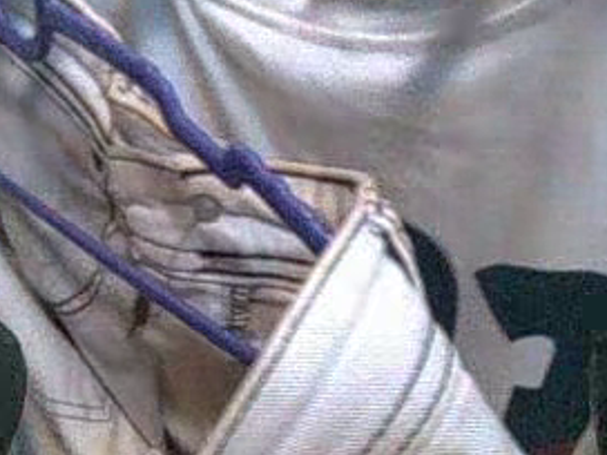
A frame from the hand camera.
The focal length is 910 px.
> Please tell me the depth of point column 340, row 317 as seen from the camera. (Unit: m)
Its depth is about 0.152 m.
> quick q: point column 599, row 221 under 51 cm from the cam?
yes
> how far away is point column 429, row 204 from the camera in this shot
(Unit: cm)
28.4 cm, roughly.
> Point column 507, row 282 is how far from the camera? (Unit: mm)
The depth is 281 mm.
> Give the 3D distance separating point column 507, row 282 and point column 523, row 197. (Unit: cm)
I get 2.9 cm.
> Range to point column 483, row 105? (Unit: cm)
26.2 cm.
